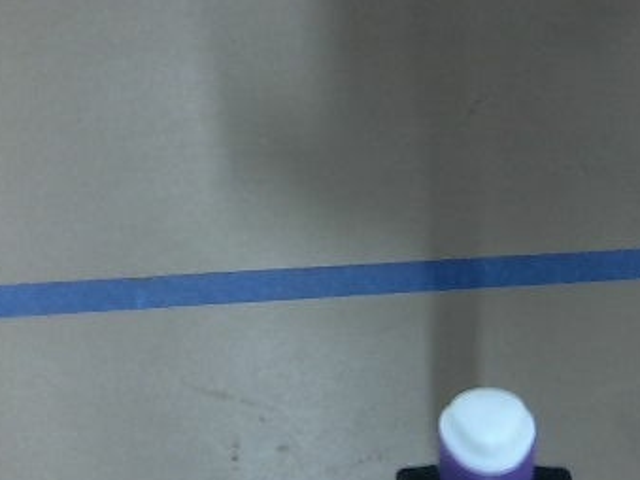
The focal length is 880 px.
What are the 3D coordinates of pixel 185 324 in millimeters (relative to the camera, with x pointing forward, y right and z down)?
(271, -40, 25)

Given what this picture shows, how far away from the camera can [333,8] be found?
0.802 feet

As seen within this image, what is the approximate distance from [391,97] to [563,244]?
7.0 cm

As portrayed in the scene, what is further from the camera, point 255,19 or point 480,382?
point 480,382

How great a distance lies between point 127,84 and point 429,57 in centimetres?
8.5

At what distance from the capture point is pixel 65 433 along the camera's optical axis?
0.281 m

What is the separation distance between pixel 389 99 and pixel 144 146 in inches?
2.81

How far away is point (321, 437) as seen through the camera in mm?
281

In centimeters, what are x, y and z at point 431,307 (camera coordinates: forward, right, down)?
(26.9, 3.4, 2.1)

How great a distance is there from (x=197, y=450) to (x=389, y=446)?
0.060 meters

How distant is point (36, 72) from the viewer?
251 millimetres

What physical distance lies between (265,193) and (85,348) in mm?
72

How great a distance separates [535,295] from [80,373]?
141 mm

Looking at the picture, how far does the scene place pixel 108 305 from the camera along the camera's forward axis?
0.269 m

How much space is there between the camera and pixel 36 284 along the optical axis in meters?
0.268

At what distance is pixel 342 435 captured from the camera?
0.281m

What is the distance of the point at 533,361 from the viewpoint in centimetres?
27.4

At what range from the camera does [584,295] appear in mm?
268

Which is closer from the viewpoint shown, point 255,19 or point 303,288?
point 255,19

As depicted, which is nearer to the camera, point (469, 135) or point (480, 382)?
point (469, 135)

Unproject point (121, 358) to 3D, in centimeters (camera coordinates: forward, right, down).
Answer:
(27.4, -5.9, 3.5)
